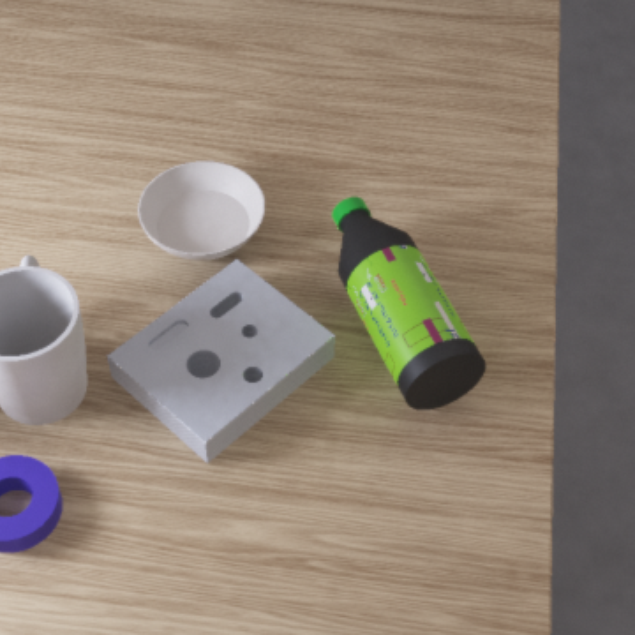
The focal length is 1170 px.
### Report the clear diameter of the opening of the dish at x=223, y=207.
About 10.3 cm

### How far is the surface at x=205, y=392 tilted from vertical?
About 90 deg

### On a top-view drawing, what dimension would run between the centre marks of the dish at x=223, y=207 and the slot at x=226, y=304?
About 10.8 cm

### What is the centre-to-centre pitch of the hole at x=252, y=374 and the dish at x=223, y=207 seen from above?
About 17.8 cm

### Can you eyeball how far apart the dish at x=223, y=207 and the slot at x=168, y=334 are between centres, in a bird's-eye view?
About 13.5 cm

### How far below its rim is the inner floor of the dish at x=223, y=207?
About 2.2 cm

